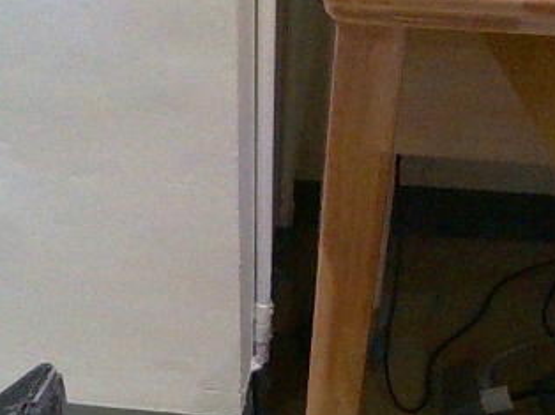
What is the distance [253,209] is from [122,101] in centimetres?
19.8

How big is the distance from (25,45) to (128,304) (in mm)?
317

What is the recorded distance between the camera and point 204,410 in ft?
3.001

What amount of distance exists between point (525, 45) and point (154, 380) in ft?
2.147

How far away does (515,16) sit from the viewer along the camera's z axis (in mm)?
340

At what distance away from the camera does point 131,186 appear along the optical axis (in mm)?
766

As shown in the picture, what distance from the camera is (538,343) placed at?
1.237 metres

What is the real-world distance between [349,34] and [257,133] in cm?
41.5

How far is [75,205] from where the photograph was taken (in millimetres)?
781

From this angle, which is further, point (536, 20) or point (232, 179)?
point (232, 179)

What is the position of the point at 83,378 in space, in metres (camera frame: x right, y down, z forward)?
(-0.251, 0.222, 0.903)

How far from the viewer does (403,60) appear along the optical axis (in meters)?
0.379

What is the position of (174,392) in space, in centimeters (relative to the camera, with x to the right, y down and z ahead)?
(-13.4, 24.0, 90.2)

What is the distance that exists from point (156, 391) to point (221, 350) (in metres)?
0.112

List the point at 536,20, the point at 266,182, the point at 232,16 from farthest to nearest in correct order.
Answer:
1. the point at 266,182
2. the point at 232,16
3. the point at 536,20

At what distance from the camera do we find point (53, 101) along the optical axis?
72.3 cm

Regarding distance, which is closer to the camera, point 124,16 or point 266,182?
point 124,16

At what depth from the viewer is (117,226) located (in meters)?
0.791

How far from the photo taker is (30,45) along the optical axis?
696 mm

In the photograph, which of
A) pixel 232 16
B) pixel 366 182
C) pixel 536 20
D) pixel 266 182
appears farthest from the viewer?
pixel 266 182

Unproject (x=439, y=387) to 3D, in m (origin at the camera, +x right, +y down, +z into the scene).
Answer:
(0.264, 0.295, 1.136)

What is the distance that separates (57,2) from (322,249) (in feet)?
1.302

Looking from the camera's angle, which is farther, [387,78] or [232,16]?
[232,16]
